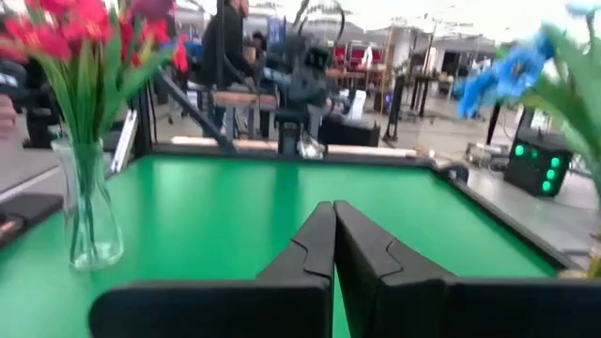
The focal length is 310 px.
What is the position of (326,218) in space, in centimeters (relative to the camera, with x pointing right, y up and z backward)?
(0.8, -1.5, -9.1)

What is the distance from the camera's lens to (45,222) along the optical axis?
0.453 m

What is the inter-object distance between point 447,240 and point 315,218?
18.00 inches

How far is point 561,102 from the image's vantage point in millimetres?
220

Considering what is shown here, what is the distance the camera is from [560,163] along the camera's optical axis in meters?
2.763

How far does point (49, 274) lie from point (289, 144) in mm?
545

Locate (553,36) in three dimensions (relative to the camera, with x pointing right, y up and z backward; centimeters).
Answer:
(17.6, 9.1, -21.1)

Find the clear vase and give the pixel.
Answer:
(89, 203)

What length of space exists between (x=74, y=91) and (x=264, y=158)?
522mm

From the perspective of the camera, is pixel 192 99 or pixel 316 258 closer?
pixel 316 258

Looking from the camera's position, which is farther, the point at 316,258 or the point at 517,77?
the point at 517,77

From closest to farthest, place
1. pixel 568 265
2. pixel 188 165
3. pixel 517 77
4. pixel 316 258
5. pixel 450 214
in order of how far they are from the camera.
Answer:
pixel 316 258
pixel 517 77
pixel 568 265
pixel 450 214
pixel 188 165

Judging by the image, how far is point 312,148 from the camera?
0.831 m

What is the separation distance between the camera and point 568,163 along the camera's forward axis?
274.3 cm

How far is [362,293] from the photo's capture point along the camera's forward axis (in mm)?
74

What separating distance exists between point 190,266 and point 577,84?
0.414 metres

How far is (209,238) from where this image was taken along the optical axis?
0.443 metres

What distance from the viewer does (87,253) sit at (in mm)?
360
